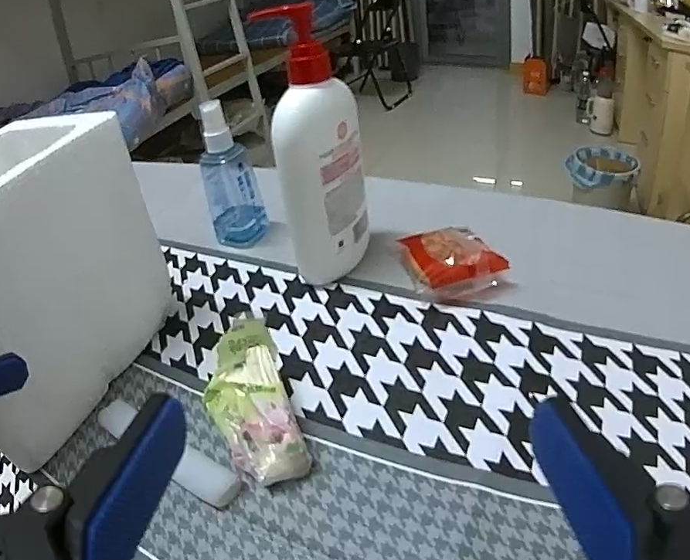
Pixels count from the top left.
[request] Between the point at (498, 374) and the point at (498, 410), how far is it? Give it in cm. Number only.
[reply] 2.7
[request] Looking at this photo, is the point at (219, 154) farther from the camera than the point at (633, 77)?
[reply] No
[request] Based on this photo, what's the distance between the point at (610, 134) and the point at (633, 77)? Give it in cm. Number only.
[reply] 43.4
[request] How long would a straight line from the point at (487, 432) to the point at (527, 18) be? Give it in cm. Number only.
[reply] 362.4
